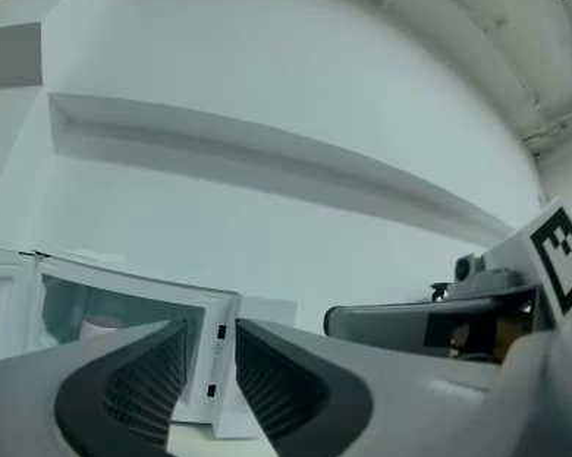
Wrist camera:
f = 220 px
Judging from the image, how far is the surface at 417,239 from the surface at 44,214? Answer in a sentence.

Taking depth into account, the surface at 417,239 and the surface at 44,214 are 156.1 centimetres apart.

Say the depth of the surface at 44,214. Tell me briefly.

The surface at 44,214 is at a depth of 43.8 centimetres.

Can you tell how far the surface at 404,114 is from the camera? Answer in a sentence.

As far as I can tell, the surface at 404,114 is 94.1 centimetres from the camera.

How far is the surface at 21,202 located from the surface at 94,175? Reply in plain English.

Straight-line distance, the surface at 21,202 to the surface at 94,175: 25.8 centimetres.

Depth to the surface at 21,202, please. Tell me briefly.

The depth of the surface at 21,202 is 34.6 centimetres.

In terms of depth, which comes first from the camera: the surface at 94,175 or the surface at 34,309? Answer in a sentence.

Between the surface at 94,175 and the surface at 34,309, the one that comes first in depth is the surface at 34,309.

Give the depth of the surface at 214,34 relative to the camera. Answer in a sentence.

The photo places the surface at 214,34 at a depth of 61.8 centimetres.

